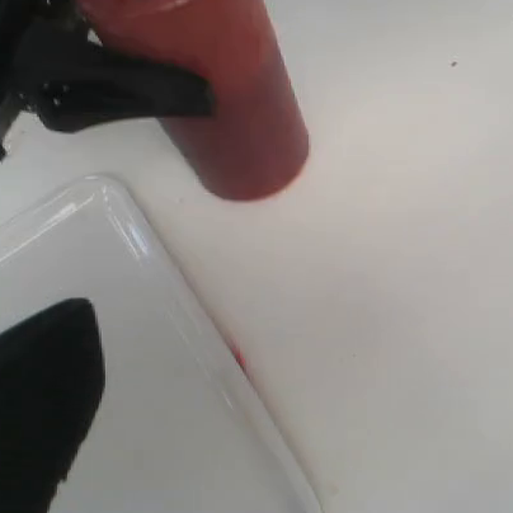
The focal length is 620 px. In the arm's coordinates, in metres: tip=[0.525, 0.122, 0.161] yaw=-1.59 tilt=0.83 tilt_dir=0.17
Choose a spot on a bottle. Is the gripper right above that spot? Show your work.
Bottle: pixel (226, 75)
Spot straight below the gripper: (423, 451)
Offset right in the image ~ -0.068 m
Offset up in the image ~ 0.138 m
Image right, in the arm's axes = (cos(yaw), sin(yaw)) = (cos(-1.59), sin(-1.59)) = (-0.019, -1.000)
Image up, in the arm's axes = (-sin(yaw), cos(yaw)) = (1.000, -0.019)
Move = offset right * image right + offset up * image up = -0.068 * (-0.019, -1.000) + 0.138 * (1.000, -0.019) = (0.139, 0.065) m
Goal = tip + move = (0.525, 0.122) + (0.139, 0.065) = (0.664, 0.187) m
Distance to move = sqrt(0.139**2 + 0.065**2) = 0.153 m
Lined up (within 0.02 m)? 0.153 >= 0.02, so no
